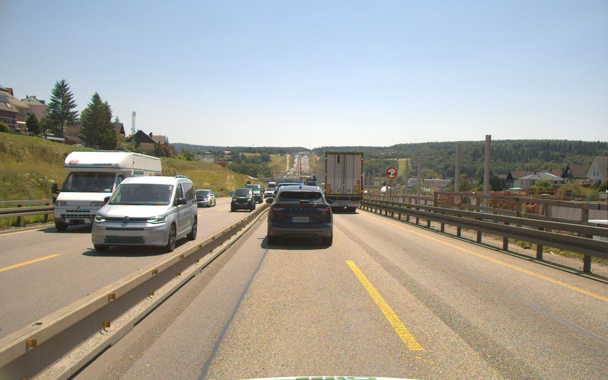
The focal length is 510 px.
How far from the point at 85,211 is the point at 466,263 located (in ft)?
43.0

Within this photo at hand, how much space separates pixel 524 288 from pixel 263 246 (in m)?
7.24

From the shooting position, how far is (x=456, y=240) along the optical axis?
16.1 m

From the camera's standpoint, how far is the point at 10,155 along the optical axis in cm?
6614

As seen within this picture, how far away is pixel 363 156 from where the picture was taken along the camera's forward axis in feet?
113

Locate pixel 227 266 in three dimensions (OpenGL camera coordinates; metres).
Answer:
(-1.58, -1.48, -9.92)

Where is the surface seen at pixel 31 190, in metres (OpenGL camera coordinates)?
(-16.98, -0.20, -31.30)

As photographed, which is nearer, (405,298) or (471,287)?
(405,298)

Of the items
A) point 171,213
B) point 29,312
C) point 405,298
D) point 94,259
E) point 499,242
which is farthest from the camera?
point 499,242

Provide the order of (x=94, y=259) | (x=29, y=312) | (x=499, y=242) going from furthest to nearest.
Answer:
(x=499, y=242), (x=94, y=259), (x=29, y=312)

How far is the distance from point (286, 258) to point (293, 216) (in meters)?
2.03

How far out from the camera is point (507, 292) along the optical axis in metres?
7.88

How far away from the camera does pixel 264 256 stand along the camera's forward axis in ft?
38.1

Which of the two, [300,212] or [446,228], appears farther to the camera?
[446,228]

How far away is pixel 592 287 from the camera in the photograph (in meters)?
8.37

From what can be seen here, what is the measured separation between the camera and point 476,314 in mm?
6415

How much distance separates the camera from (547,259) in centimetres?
1177

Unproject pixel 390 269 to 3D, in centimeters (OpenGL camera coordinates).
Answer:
(159, -154, -1003)

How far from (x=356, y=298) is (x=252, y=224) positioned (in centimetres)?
1388

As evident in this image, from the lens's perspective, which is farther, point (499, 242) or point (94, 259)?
point (499, 242)

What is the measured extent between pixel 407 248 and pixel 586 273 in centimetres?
477

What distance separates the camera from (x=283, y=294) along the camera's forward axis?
7404mm

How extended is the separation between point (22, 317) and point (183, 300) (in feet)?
6.21
